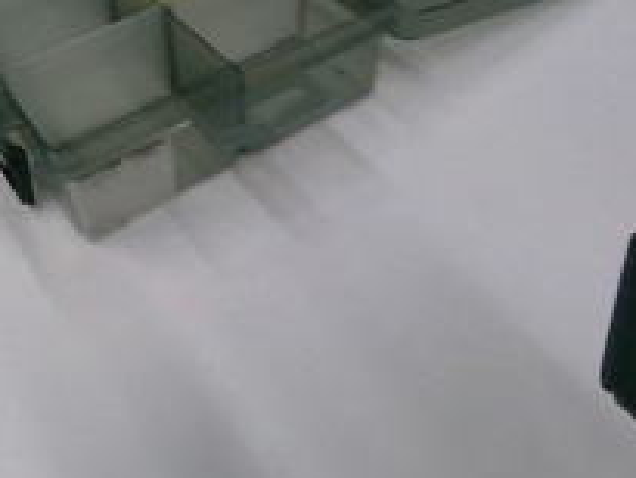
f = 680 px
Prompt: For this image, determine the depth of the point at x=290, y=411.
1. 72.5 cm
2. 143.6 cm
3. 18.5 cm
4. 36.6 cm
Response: 3. 18.5 cm

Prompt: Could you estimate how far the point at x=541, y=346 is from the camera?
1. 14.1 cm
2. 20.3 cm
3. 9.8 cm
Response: 2. 20.3 cm

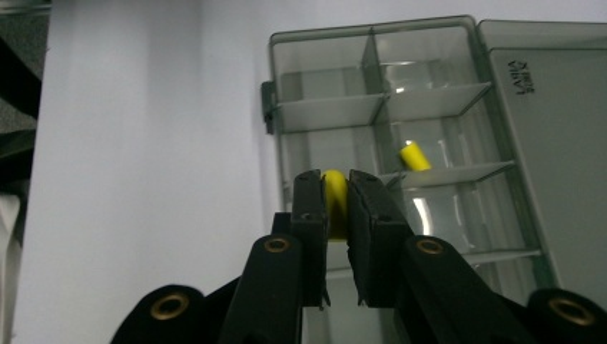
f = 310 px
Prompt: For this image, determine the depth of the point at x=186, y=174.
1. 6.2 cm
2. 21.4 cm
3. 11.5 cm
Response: 2. 21.4 cm

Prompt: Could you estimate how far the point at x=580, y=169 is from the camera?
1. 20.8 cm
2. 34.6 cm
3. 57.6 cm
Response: 1. 20.8 cm

